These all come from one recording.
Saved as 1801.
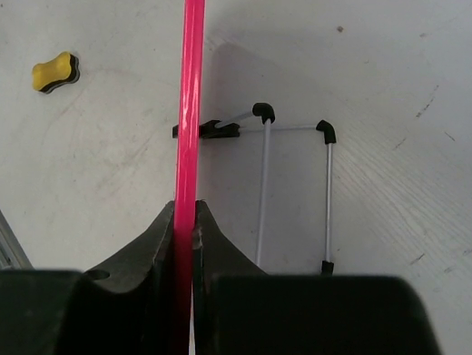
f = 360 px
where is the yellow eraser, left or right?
left

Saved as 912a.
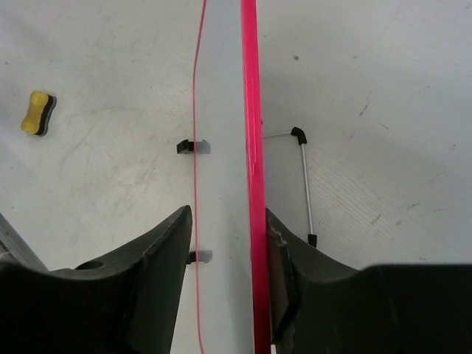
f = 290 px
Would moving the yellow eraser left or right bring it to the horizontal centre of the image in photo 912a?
right

